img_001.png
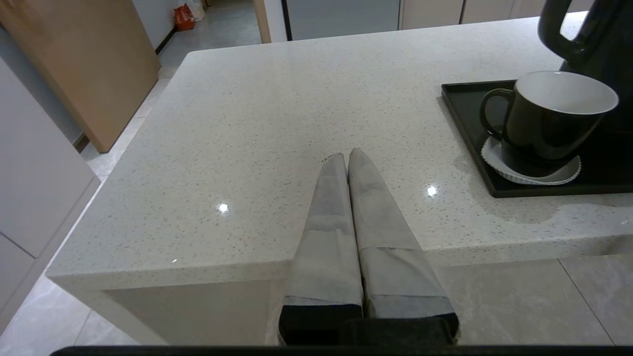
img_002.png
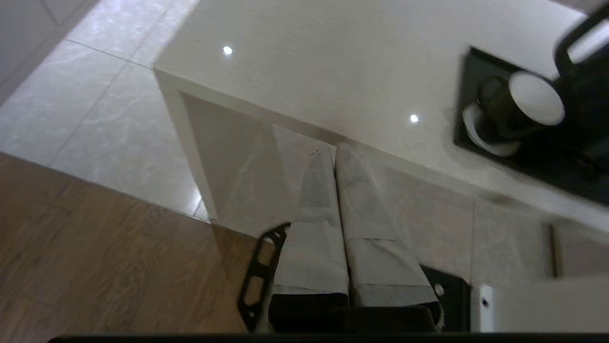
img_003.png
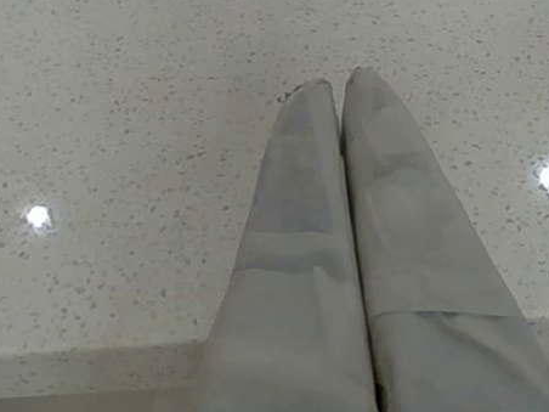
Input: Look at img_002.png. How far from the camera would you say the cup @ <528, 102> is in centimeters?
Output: Approximately 46.2 centimetres.
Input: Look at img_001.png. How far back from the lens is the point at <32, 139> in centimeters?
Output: Approximately 148.3 centimetres.
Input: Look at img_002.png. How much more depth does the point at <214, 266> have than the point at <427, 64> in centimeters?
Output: Approximately 65.0 centimetres.
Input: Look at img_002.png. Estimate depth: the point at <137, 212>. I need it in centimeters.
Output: Approximately 129.5 centimetres.
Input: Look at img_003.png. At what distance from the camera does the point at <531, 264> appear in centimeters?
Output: Approximately 37.0 centimetres.
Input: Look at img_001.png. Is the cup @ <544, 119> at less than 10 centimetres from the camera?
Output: No.
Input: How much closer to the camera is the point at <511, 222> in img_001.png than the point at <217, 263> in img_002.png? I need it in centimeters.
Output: 91.4 centimetres.
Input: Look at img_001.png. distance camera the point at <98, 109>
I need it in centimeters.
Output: Approximately 209.4 centimetres.
